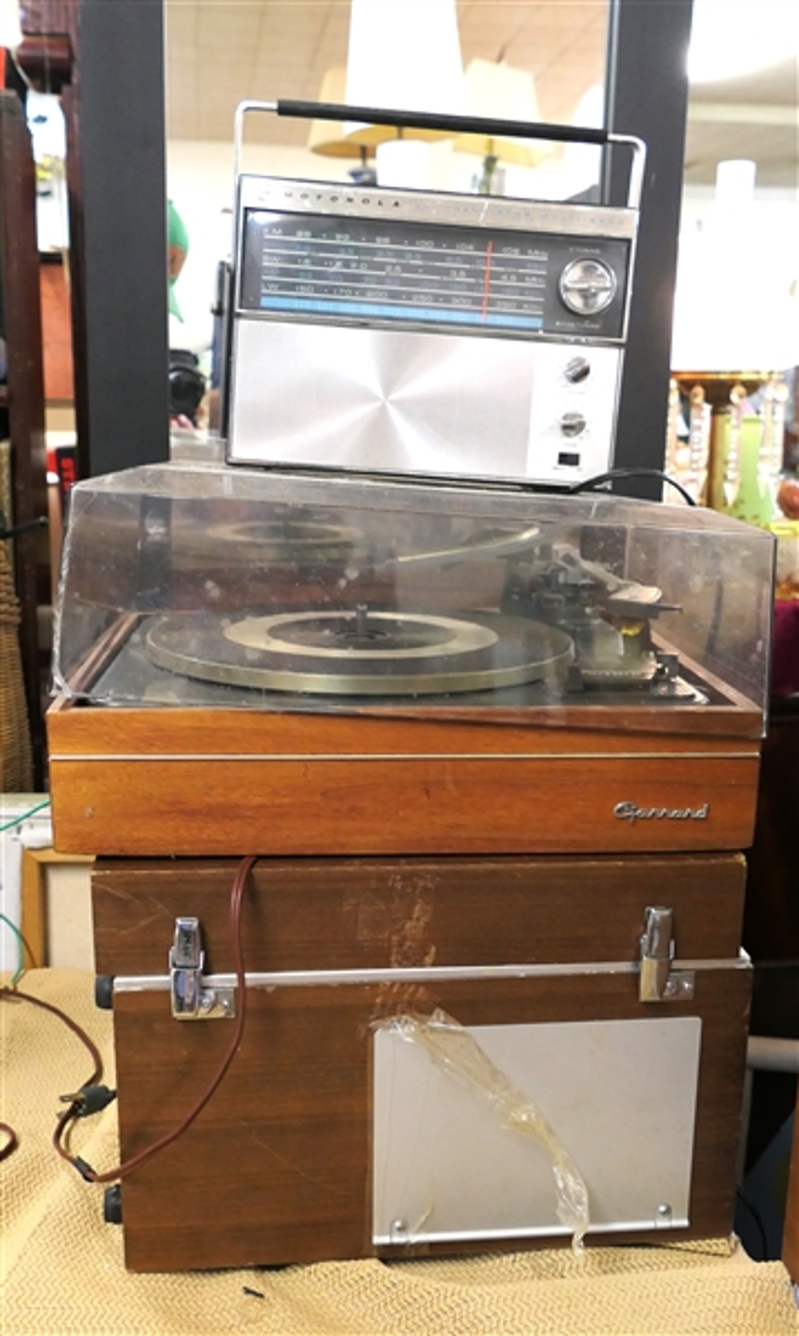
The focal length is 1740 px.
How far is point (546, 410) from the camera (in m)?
1.244
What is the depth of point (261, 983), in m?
1.051
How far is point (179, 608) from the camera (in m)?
1.175
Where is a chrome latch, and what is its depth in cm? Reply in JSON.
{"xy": [194, 980], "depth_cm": 103.6}
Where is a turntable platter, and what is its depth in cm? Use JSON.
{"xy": [359, 651], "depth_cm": 110.2}
